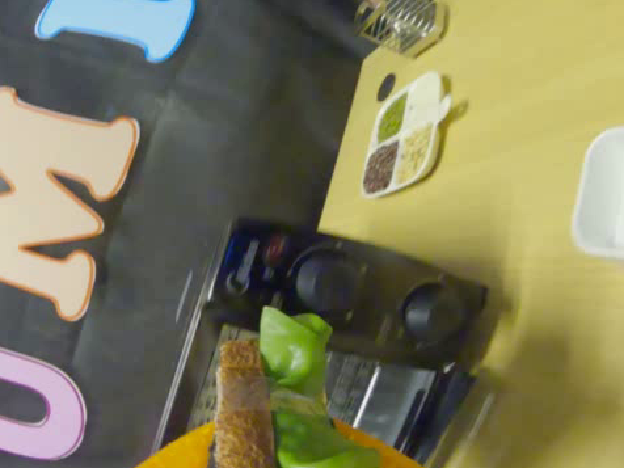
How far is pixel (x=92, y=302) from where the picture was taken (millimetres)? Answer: ~587 mm
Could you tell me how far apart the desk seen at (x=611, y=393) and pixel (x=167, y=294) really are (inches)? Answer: ~23.2 in
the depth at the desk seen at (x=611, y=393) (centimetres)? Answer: ~18.4 cm
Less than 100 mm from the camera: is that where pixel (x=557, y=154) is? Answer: nope
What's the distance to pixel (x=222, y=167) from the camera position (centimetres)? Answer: ~64.9 cm
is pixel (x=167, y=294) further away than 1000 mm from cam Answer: nope
